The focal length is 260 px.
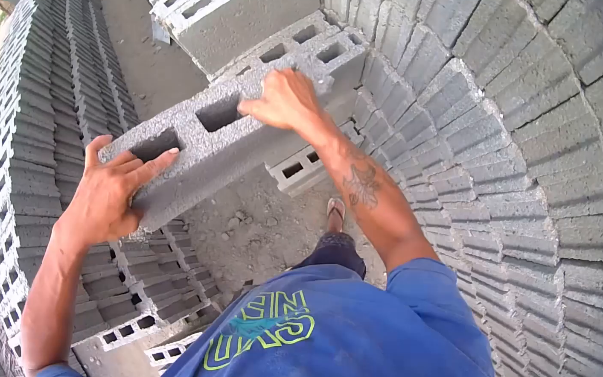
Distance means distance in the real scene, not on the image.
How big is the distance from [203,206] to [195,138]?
42.51 inches

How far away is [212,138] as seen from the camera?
332 millimetres

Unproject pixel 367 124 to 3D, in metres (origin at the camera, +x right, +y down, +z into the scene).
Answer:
(0.259, -0.242, 0.968)

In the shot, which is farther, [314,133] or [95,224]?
[314,133]

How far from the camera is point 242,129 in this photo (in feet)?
1.144

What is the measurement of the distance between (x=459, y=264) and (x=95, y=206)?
1.006 metres

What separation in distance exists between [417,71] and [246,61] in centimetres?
45.9

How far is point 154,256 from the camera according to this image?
3.097ft

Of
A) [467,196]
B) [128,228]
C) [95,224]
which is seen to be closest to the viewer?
[95,224]

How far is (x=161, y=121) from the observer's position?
12.38 inches

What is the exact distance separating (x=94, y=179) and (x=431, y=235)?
41.43 inches

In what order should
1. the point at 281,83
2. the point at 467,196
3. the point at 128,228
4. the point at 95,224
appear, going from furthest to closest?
the point at 467,196 → the point at 281,83 → the point at 128,228 → the point at 95,224

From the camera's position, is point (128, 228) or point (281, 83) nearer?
point (128, 228)

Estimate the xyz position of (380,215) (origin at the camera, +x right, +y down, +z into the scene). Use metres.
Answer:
(0.104, 0.035, 0.331)

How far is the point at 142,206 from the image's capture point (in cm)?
29.1

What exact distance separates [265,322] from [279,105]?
0.280m

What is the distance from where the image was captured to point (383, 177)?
13.76 inches

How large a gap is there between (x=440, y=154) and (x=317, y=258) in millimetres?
442

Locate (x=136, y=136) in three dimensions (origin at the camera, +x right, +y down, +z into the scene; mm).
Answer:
(-219, -71, 296)

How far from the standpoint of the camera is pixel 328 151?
1.125 ft

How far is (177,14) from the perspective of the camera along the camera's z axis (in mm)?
480

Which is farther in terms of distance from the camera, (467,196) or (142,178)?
(467,196)

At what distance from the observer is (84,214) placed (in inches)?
8.20
